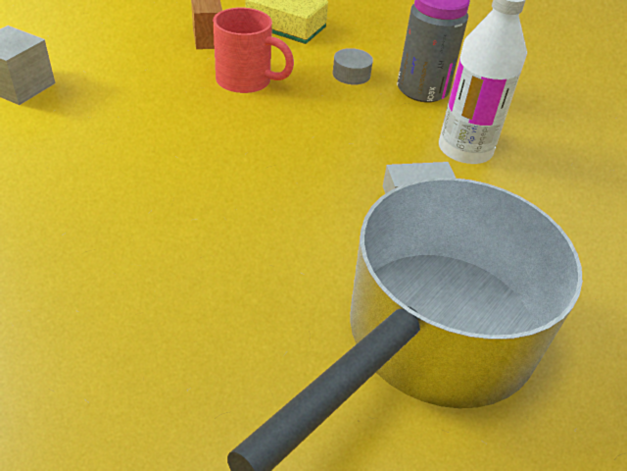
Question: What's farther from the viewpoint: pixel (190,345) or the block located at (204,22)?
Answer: The block located at (204,22)

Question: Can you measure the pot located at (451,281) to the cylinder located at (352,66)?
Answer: 350 mm

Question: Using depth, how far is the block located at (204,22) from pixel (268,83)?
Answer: 124 mm

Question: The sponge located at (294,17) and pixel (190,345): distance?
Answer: 528 mm

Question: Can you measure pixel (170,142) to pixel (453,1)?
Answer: 359 mm

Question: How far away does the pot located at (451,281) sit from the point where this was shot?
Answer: 595 mm

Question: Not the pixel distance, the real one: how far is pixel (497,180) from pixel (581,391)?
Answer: 266 mm

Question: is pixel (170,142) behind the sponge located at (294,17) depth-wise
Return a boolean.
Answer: False

